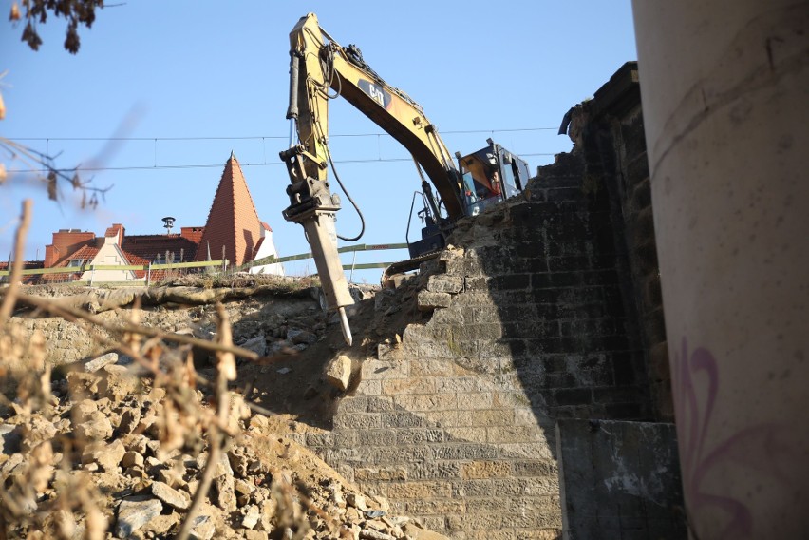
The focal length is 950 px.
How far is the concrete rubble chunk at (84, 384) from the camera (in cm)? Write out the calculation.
Edges: (66, 378), (101, 378)
True span ≈ 40.7 cm
Apparent span = 101 - 66 = 35 px
Depth = focal length × true span / apparent span = 950 × 40.7 / 35 = 1104.7 cm
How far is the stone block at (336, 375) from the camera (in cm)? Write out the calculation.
Edges: (342, 354), (342, 391)
True span ≈ 40.4 cm
Apparent span = 391 - 354 = 37 px
Depth = focal length × true span / apparent span = 950 × 40.4 / 37 = 1037.3 cm
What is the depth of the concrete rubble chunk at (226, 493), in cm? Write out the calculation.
Edges: (226, 473), (229, 512)
True span ≈ 35.8 cm
Apparent span = √((229 - 226)² + (512 - 473)²) = 39 px
Depth = focal length × true span / apparent span = 950 × 35.8 / 39 = 872.1 cm
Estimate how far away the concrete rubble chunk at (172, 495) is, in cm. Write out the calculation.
Edges: (150, 487), (189, 503)
True span ≈ 36.6 cm
Apparent span = √((189 - 150)² + (503 - 487)²) = 42 px
Depth = focal length × true span / apparent span = 950 × 36.6 / 42 = 827.9 cm
